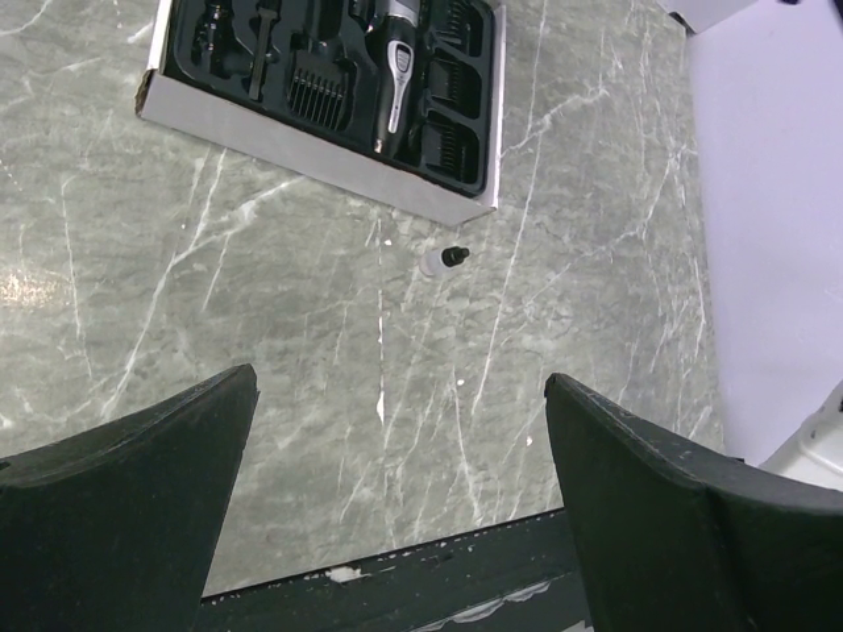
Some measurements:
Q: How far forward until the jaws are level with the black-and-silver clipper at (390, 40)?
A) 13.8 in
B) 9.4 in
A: A)
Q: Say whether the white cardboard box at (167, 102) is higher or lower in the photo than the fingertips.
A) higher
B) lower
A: A)
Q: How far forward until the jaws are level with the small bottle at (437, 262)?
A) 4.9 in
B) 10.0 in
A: B)
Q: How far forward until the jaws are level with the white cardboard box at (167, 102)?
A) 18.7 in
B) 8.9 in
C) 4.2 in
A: B)
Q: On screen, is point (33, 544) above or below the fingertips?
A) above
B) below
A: B)
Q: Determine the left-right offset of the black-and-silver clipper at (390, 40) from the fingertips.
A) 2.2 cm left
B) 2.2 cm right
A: A)
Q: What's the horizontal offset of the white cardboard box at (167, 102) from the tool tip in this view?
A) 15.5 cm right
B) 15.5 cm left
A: B)
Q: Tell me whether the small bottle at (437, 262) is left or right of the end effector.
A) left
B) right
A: B)
